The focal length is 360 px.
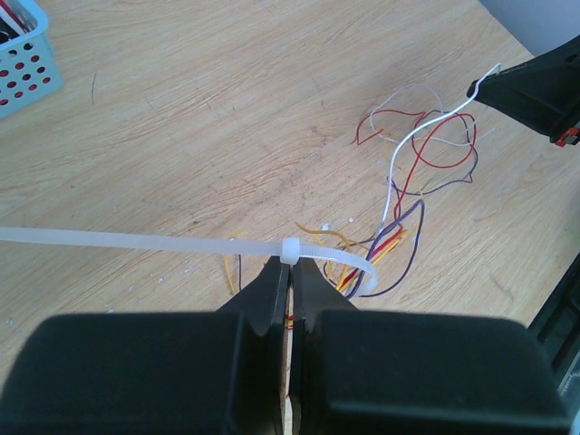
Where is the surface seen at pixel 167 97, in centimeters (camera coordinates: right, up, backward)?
(-14.4, 14.2, -41.2)

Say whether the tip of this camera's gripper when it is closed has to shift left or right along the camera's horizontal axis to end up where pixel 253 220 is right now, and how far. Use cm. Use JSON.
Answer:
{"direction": "left", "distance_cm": 3.4}

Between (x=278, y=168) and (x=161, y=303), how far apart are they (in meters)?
0.194

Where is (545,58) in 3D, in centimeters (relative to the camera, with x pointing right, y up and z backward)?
(21.9, 13.8, -30.2)

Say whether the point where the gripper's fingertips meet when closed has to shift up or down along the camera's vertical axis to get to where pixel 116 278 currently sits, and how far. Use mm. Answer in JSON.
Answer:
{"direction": "down", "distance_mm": 39}

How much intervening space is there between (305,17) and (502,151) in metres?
0.347

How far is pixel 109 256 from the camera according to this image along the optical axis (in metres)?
0.339

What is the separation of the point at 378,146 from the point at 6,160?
16.24 inches

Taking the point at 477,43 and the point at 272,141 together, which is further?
the point at 477,43

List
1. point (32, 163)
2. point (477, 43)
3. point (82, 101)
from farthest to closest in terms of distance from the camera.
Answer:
point (477, 43) > point (82, 101) > point (32, 163)

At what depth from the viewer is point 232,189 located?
0.393 metres

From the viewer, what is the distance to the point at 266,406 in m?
0.063

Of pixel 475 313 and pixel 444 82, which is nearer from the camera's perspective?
pixel 475 313

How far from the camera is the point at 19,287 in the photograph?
31.2 cm

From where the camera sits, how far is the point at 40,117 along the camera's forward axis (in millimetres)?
368

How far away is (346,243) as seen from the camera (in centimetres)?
40.4

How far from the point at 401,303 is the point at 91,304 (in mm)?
315

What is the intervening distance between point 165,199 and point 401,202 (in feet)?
0.911

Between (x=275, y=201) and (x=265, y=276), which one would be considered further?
(x=275, y=201)

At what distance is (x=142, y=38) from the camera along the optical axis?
0.432 metres

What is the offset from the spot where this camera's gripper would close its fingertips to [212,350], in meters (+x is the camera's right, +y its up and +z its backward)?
(-0.001, 0.006, 0.118)

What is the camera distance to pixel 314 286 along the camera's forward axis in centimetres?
9.8

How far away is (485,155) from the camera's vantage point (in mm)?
503

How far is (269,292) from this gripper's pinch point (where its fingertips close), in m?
0.056

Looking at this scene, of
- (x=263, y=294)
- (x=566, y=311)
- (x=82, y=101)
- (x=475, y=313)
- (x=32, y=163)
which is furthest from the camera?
(x=566, y=311)

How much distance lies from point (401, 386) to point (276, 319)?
0.047 metres

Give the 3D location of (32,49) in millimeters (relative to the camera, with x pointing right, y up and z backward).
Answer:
(-237, 155, -322)
